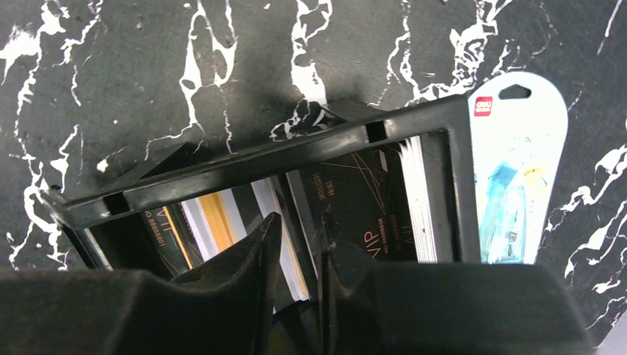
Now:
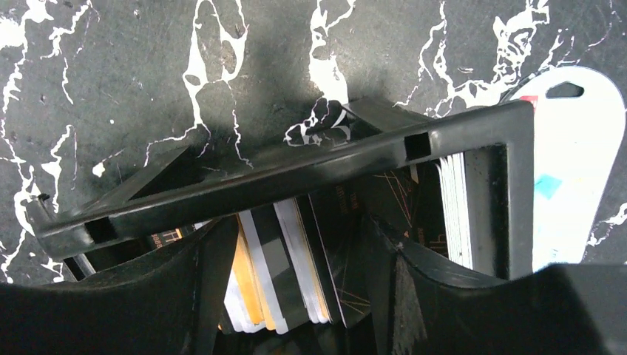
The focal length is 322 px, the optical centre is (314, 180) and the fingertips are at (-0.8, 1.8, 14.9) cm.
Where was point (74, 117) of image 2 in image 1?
[81, 118]
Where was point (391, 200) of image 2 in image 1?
[364, 187]
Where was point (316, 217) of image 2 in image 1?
[295, 202]
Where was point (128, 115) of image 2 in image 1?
[130, 116]
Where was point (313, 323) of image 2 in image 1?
[296, 302]
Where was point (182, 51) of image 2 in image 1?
[180, 59]
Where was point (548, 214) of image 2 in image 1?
[506, 200]
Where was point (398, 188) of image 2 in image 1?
[371, 179]
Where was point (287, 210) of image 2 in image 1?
[268, 197]
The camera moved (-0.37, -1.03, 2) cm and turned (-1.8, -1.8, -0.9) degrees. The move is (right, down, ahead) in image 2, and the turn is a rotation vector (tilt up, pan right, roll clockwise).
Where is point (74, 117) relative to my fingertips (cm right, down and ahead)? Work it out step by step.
Match in image 1: (81, 118)
Lens distortion: small
With the camera's turn undone = (81, 118) rotated by (1.8, 1.8, 0.9) degrees = (96, 105)
Disparity in x = 96 - 74 = 22 px
Pixels from centre = 96 - 314 = -218 px
Depth = (focal length * move right - pixels from centre * move ahead) / disparity = (322 * (-0.37) - (-218) * 2) / 22 = (-119.14 - (-436)) / 22 = 316.86 / 22 = 14.4 cm
Right of the camera ≈ -10.9 cm
Down from the camera ≈ -2.9 cm
From the fingertips = (right, down, depth) - fingertips = (-10.9, -2.9, 14.4) - (-0.8, 1.8, 14.9) = (-10.1, -4.7, -0.5) cm
Is that point where the fingertips would close? no
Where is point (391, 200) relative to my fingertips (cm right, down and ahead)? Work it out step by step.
Match in image 1: (364, 187)
Lens distortion: small
With the camera's turn undone = (364, 187) rotated by (1.8, 1.8, 0.9) degrees = (374, 178)
Disparity in y = 178 - 200 = -22 px
Pixels from centre = 178 - 180 = -2 px
Depth = (focal length * move down - pixels from centre * move ahead) / disparity = (322 * (-1.03) - (-2) * 2) / (-22) = (-331.66 - (-4)) / (-22) = -327.66 / (-22) = 14.9 cm
Right of the camera = (x - centre x) * depth / focal length = (391 - 314) * 14.9 / 322 = 3.6 cm
Down from the camera = (y - centre y) * depth / focal length = (200 - 180) * 14.9 / 322 = 0.9 cm
From the fingertips = (right, down, depth) - fingertips = (3.6, 0.9, 14.9) - (-0.8, 1.8, 14.9) = (4.4, -0.9, 0.0) cm
Is that point where the fingertips would close? maybe
